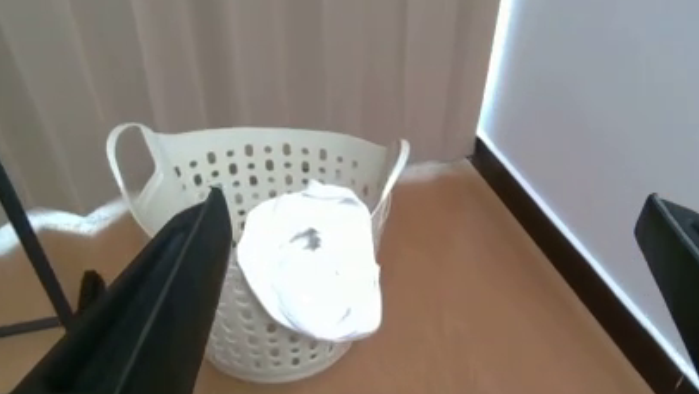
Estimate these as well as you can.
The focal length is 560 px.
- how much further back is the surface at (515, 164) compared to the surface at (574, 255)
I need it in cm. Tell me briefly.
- Estimated 21.4 cm.
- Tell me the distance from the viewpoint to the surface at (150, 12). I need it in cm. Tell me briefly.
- Roughly 115.7 cm from the viewpoint.
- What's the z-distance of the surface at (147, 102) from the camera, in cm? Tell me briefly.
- Approximately 125.6 cm.
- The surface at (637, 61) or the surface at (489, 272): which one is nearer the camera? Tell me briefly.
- Closer: the surface at (637, 61)
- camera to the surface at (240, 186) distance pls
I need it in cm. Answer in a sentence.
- It's 111.4 cm away.
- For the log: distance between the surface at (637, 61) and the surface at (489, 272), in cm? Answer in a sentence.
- It's about 53.1 cm.
